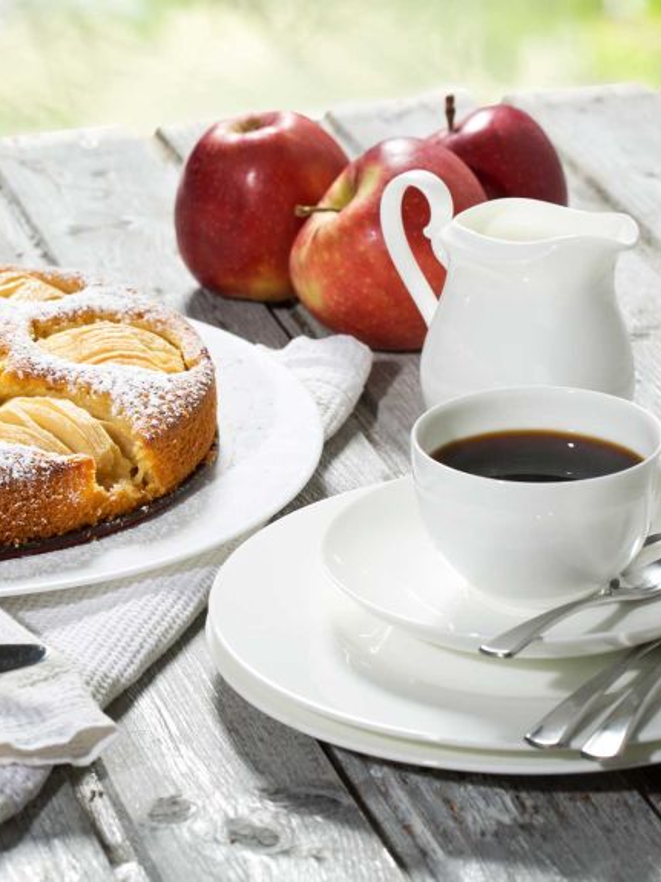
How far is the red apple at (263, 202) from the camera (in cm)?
156.1
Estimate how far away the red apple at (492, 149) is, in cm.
156.0
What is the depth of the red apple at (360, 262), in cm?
149.7
